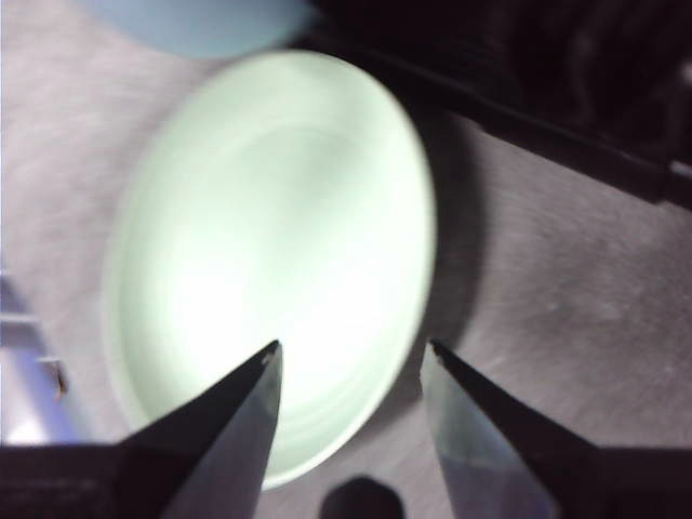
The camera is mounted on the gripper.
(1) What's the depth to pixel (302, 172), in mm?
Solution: 252 millimeters
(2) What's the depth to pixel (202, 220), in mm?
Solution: 285 millimeters
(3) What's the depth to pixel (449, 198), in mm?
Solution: 206 millimeters
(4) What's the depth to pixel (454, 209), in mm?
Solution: 204 millimeters
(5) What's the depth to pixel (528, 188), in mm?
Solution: 189 millimeters
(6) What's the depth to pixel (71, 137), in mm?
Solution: 399 millimeters
